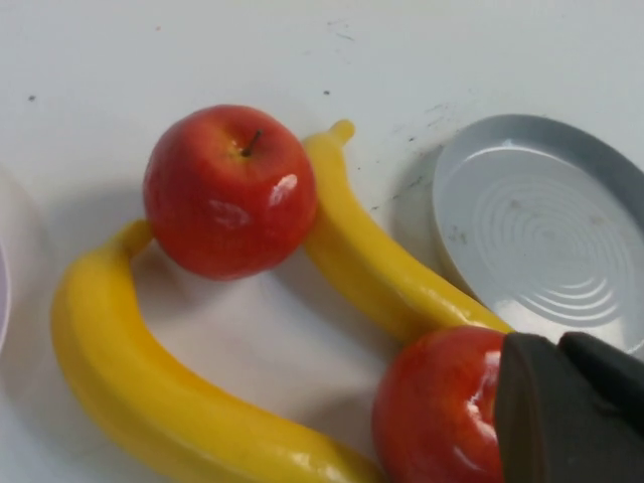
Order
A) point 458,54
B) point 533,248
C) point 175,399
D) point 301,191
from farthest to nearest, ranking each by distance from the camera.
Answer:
point 458,54 > point 533,248 > point 301,191 > point 175,399

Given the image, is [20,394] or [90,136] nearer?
[20,394]

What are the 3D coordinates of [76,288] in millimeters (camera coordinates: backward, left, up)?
(-262, 103, -17)

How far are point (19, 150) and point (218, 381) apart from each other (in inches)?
6.47

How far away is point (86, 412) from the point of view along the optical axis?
24.3 cm

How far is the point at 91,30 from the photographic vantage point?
37.9cm

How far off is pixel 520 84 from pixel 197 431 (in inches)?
14.00

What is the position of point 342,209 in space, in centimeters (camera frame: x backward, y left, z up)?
(-30.8, -1.2, 2.0)

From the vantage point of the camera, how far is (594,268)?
14.78 inches

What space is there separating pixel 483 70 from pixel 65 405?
36.0 cm

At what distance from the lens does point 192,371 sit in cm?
25.9

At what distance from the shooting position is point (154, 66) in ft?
1.24

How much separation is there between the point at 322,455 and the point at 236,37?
28.3cm

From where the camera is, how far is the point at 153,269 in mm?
307

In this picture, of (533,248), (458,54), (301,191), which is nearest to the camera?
(301,191)

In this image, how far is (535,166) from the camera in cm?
40.7

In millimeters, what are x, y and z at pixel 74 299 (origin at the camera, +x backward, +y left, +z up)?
(-258, 103, -21)

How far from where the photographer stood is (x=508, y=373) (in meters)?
0.11

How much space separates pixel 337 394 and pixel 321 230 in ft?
0.27

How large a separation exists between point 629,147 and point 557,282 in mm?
155

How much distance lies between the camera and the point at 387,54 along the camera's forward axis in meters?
0.44

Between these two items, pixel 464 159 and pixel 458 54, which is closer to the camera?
pixel 464 159

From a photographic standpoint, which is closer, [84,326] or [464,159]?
[84,326]
